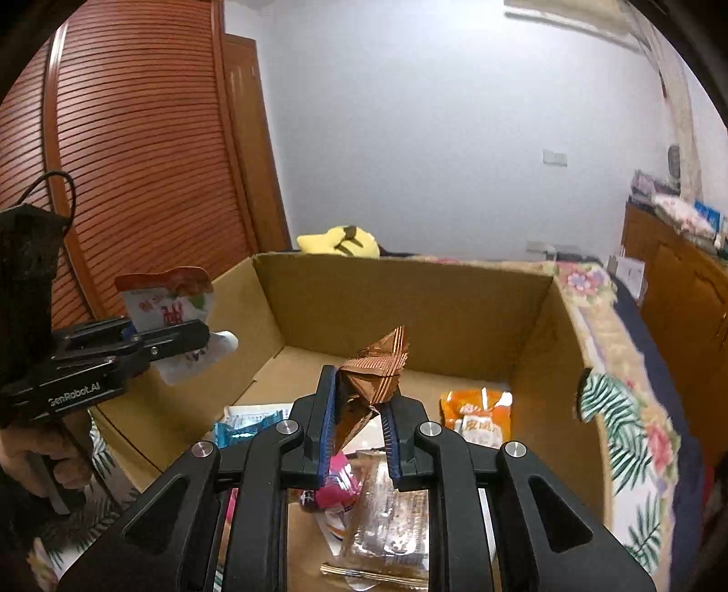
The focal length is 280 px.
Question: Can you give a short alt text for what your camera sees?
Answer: Two grippers hold wrapped packets over an open carton of packaged items in a bedroom.

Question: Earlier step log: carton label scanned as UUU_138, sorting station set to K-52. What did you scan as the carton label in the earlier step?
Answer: UUU_138

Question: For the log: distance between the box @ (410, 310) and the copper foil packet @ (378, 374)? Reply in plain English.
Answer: ~0.170 m

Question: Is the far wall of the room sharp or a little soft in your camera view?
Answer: The far wall looks a little soft, with little fine detail.

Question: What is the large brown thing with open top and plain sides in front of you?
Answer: It is an open cardboard box.

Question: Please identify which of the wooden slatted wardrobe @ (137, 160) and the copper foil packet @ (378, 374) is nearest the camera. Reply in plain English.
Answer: The copper foil packet, I think.

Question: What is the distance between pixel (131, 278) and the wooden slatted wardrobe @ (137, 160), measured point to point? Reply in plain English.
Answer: Around 0.789 m, point to point.

